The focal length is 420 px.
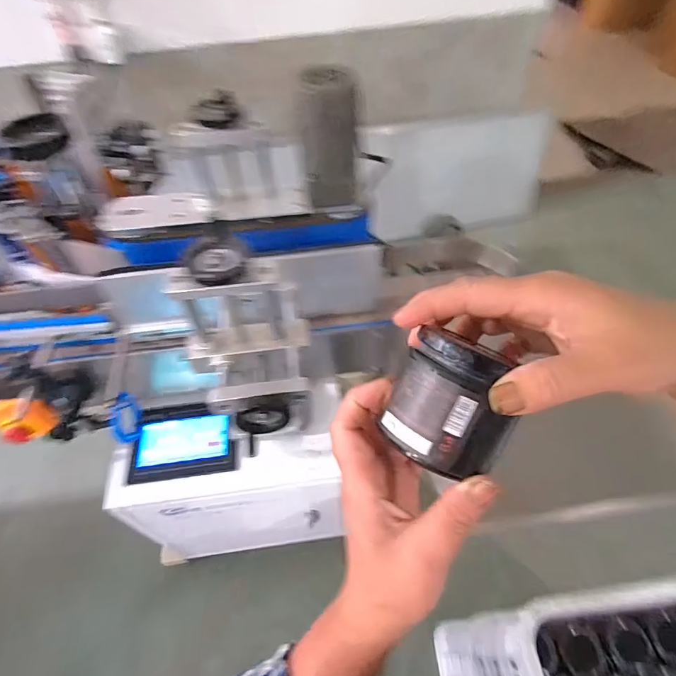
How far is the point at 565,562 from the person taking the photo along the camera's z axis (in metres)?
1.106

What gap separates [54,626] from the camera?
4.721 feet

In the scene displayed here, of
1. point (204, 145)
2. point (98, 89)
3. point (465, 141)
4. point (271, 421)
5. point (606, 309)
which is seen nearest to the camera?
point (606, 309)

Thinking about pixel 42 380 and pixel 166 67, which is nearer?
pixel 42 380

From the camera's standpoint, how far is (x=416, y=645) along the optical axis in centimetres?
104.8

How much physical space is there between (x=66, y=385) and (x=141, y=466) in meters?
0.195

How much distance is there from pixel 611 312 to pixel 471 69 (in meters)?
2.180

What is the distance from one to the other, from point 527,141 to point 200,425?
2.169 m

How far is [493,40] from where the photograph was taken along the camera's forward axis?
6.150 ft

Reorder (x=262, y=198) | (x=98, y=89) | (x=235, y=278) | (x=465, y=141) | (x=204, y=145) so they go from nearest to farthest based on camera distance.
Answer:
(x=235, y=278) → (x=204, y=145) → (x=262, y=198) → (x=98, y=89) → (x=465, y=141)

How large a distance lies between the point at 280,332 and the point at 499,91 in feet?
6.657

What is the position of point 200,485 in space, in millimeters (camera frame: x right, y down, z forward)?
(-288, 308, 869)

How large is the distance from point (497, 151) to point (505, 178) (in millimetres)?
139

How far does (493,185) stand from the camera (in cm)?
221.1

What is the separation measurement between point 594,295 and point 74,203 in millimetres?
917

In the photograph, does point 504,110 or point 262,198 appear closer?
point 262,198

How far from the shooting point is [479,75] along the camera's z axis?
195.5cm

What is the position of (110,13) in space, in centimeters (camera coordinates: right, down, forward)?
(-79.7, -113.4, 146.9)

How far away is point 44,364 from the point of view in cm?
65.0

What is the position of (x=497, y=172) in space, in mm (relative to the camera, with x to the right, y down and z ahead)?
(840, -872, 2210)

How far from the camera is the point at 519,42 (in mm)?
1884

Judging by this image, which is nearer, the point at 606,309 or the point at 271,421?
the point at 606,309

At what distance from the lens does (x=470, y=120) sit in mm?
2063
